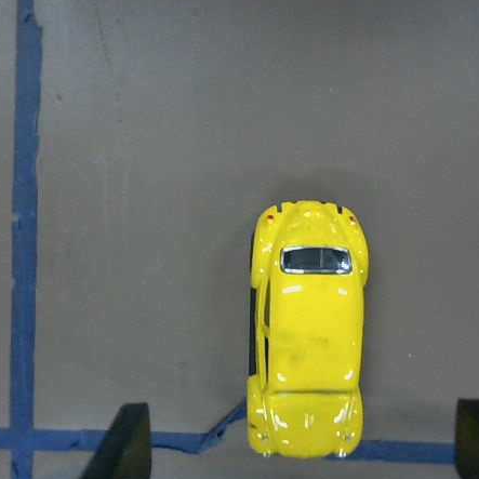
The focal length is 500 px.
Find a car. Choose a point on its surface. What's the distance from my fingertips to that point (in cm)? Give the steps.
Where the fingertips would meet: at (300, 417), depth ≈ 16.0 cm
Car: at (309, 253), depth ≈ 18.8 cm
Forward = object depth − fingertip depth = 18.8 − 16.0 = 2.8 cm
Right of the fingertips ≈ 0.5 cm
Down from the fingertips ≈ -5.1 cm
Total distance = √(forward² + right² + down²) = √(2.8² + 0.5² + (-5.1)²) = 5.8 cm
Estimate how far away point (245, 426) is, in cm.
22.4
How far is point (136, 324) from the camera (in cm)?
21.7
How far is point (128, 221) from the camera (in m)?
0.213
